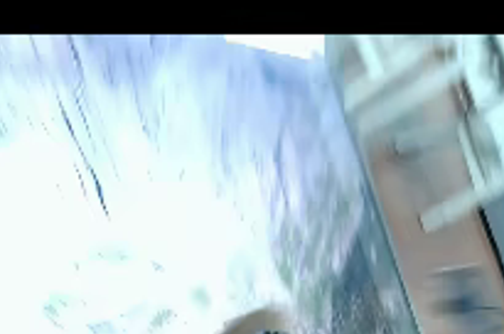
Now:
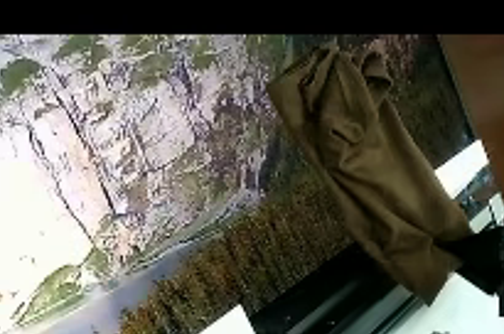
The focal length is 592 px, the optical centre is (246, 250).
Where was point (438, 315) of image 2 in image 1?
out of view
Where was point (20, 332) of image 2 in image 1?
out of view
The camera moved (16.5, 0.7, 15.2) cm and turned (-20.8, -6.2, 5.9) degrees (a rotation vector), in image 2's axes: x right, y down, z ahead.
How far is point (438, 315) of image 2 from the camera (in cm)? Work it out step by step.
Match in image 1: out of view, so can't triangulate
Estimated depth ~ 80.0 cm
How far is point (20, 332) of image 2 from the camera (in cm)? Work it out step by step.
Match in image 1: out of view, so can't triangulate
Estimated depth ~ 44.7 cm
